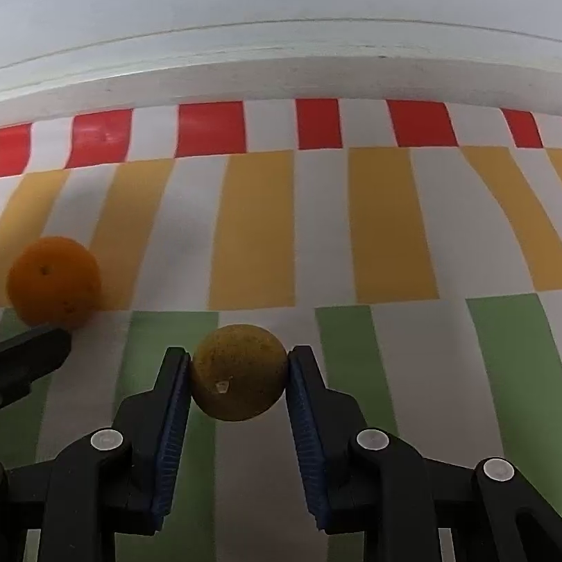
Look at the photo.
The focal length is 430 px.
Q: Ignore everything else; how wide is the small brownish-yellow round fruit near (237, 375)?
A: About 26 mm.
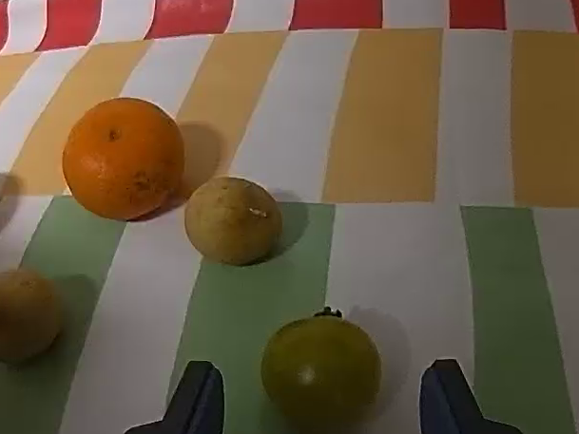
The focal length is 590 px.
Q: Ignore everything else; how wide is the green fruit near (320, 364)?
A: About 27 mm.
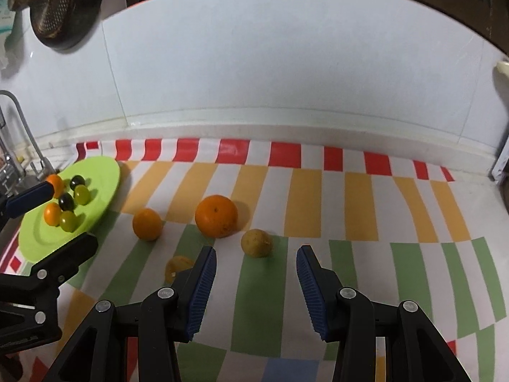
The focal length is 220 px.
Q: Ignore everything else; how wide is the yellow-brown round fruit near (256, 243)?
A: About 27 mm.
